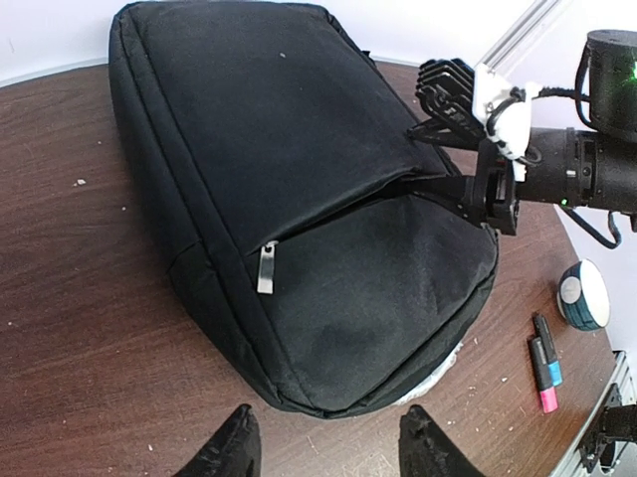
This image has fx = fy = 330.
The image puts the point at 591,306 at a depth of 15.4 in.
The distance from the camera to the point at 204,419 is 8.8 in.
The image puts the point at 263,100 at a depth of 9.0 in.
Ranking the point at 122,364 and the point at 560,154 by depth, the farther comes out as the point at 122,364.
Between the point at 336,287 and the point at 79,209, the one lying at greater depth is the point at 79,209.
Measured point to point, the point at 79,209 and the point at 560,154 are 15.0 in apart.
